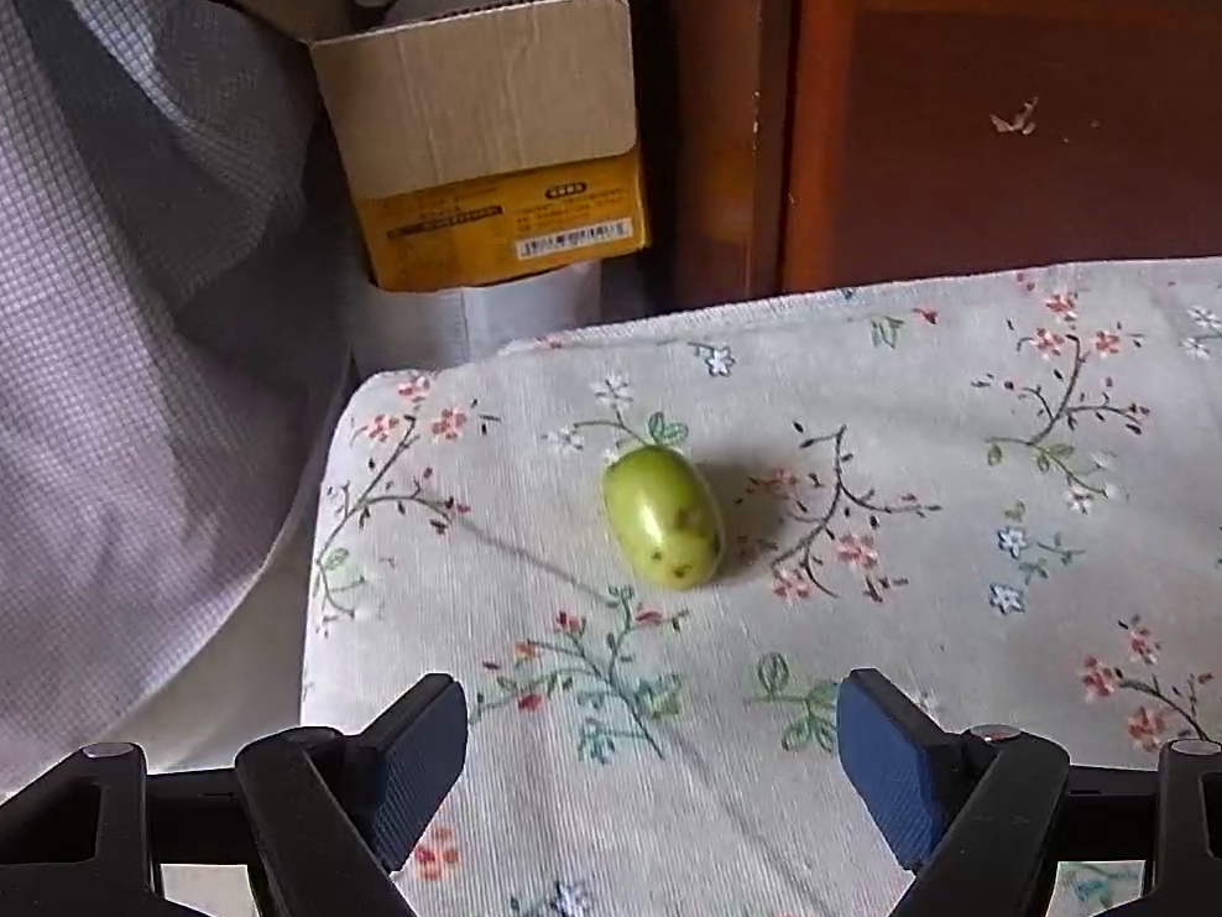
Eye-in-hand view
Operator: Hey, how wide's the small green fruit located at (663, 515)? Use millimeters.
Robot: About 26 mm.
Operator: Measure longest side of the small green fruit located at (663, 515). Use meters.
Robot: About 0.036 m.
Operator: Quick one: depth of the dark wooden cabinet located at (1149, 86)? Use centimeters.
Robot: About 22.7 cm.
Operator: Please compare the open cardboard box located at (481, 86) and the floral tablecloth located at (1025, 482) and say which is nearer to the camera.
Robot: The floral tablecloth.
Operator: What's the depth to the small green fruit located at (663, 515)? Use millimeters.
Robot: About 212 mm.
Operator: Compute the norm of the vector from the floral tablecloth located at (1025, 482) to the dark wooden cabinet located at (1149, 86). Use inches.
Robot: About 4.9 in.
